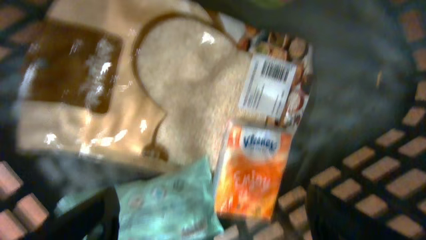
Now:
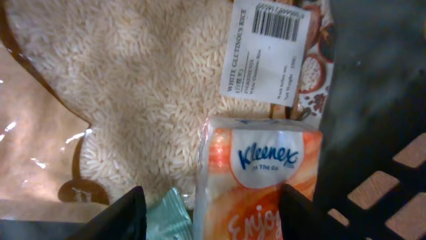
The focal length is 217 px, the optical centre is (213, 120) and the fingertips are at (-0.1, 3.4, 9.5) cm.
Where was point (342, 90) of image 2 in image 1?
[317, 113]
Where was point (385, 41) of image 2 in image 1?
[348, 86]
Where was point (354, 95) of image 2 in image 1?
[324, 117]
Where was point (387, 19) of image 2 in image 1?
[350, 72]
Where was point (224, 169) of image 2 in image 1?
[235, 145]
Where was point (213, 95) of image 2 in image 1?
[234, 106]
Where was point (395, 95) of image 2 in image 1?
[353, 121]
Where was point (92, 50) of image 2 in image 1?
[171, 74]
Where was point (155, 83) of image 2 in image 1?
[203, 96]
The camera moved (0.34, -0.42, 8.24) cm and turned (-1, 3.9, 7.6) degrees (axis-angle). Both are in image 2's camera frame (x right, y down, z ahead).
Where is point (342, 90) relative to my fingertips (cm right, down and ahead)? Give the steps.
Match in image 1: (317, 113)
Lens distortion: small
With the camera's turn undone = (317, 113) rotated by (1, -3.9, -7.6) degrees = (298, 97)
Disparity in x = 298 - 342 = -44 px
Pixels from centre = 298 - 213 = 85 px
Depth = (focal length * move right - pixels from centre * move ahead) / disparity = (217 * 0.34 - 85 * 8.24) / (-44) = (73.78 - 700.4) / (-44) = -626.62 / (-44) = 14.2 cm
Right of the camera = (x - centre x) * depth / focal length = (342 - 213) * 14.2 / 217 = 8.4 cm
Down from the camera = (y - centre y) * depth / focal length = (90 - 120) * 14.2 / 217 = -2.0 cm
From the fingertips = (right, down, depth) - fingertips = (8.4, -2.0, 14.2) - (-0.1, 3.4, 9.5) = (8.5, -5.4, 4.7) cm
Between the fingers? no
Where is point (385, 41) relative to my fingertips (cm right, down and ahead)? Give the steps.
Match in image 1: (348, 86)
Lens distortion: small
With the camera's turn undone = (348, 86) rotated by (1, -3.9, -7.6) degrees = (323, 67)
Disparity in x = 323 - 385 = -62 px
Pixels from centre = 323 - 213 = 110 px
Depth = (focal length * move right - pixels from centre * move ahead) / disparity = (217 * 0.34 - 110 * 8.24) / (-62) = (73.78 - 906.4) / (-62) = -832.62 / (-62) = 13.4 cm
Right of the camera: about 10.8 cm
Down from the camera: about -4.9 cm
From the fingertips = (right, down, depth) - fingertips = (10.8, -4.9, 13.4) - (-0.1, 3.4, 9.5) = (10.9, -8.3, 3.9) cm
Between the fingers? no
